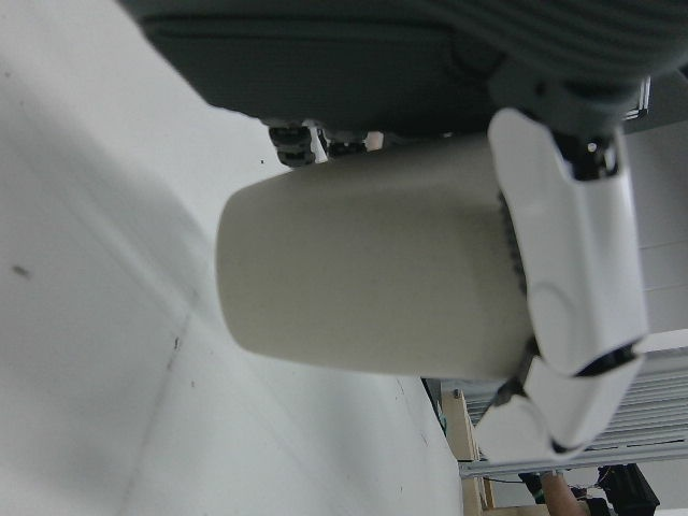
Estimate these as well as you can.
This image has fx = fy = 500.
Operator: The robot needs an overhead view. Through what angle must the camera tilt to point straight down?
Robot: 75°
